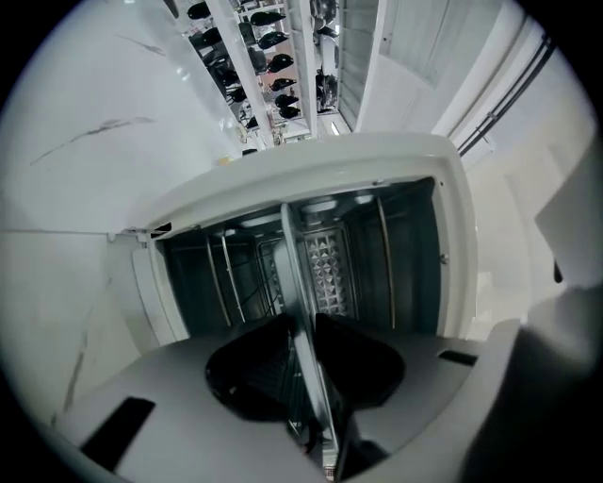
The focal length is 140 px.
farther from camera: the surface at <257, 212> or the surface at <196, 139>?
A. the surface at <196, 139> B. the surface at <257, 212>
A.
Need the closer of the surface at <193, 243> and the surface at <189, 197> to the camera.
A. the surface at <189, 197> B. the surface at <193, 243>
A.
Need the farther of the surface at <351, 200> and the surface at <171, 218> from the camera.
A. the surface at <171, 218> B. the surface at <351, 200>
B.
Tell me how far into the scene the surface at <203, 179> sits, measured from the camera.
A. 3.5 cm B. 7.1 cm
B.
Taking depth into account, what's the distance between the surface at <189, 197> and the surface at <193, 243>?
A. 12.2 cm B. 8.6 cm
B.
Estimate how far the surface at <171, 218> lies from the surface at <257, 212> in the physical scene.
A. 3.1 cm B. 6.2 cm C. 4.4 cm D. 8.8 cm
B.
